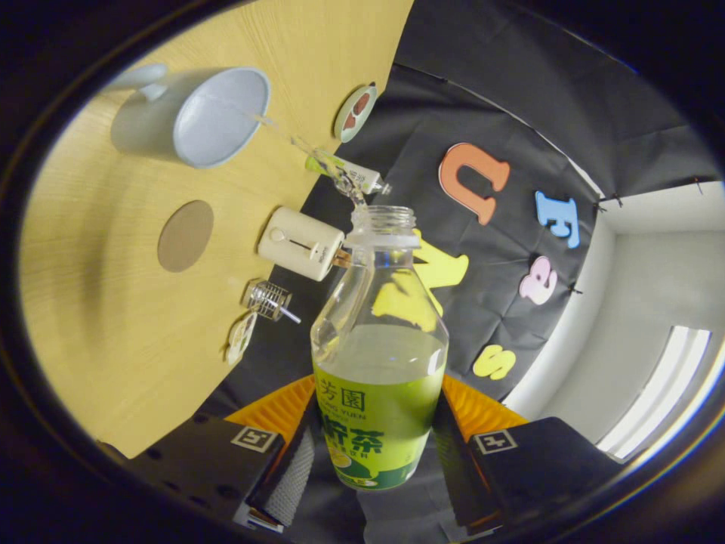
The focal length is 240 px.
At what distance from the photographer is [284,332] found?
32.29 inches

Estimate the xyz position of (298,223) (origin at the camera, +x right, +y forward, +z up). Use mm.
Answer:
(-136, 496, 118)

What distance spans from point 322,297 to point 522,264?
33.59 inches

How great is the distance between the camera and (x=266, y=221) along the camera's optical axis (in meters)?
0.533

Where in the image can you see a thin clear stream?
[300, 143]

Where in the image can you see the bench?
(119, 317)

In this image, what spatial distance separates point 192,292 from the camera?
368 millimetres

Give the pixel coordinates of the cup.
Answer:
(209,113)

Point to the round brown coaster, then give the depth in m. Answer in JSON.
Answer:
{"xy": [186, 236], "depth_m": 0.287}

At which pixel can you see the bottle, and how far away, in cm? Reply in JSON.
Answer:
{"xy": [378, 356], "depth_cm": 8.7}

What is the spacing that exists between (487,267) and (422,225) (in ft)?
1.119

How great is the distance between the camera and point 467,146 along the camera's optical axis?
0.746 metres

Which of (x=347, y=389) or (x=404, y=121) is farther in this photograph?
(x=404, y=121)

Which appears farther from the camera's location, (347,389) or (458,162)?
(458,162)

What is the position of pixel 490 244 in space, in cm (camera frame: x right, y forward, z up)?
(50.5, 86.6, 12.9)

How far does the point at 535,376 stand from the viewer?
3.590 ft

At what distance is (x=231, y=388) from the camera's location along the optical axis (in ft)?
2.695

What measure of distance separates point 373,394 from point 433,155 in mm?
886

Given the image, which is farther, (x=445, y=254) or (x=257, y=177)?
(x=445, y=254)

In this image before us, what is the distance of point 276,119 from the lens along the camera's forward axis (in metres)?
0.316

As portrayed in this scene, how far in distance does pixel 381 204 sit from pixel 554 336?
128.4 cm

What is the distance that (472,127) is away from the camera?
714 mm
